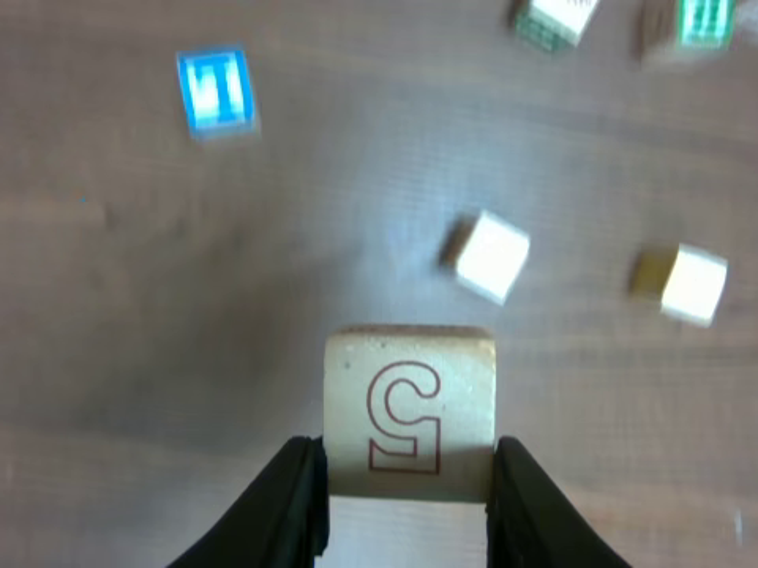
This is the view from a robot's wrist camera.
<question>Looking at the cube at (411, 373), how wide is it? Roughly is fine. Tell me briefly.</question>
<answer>It's about 3 cm across.</answer>
